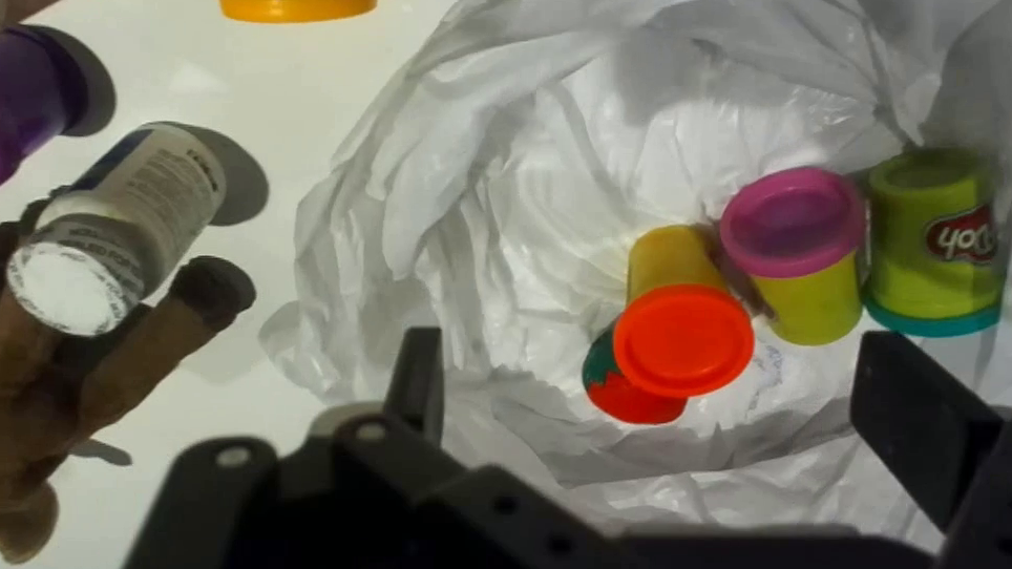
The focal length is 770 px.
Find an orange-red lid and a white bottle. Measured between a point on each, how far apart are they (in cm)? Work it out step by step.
Orange-red lid: at (682, 328), depth: about 28.2 cm
White bottle: at (118, 228), depth: about 26.3 cm
Difference in the image plane: about 20.0 cm
Depth difference = 28.2 - 26.3 = 1.9 cm
Distance = sqrt(difference in the image plane^2 + depth difference^2) = sqrt(20.0^2 + 1.9^2) = 20.1 cm
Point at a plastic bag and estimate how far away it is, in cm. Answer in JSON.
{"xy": [757, 21], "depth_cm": 27.0}
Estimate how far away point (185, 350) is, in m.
0.340
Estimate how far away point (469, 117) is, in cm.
24.4
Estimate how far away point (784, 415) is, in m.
0.364
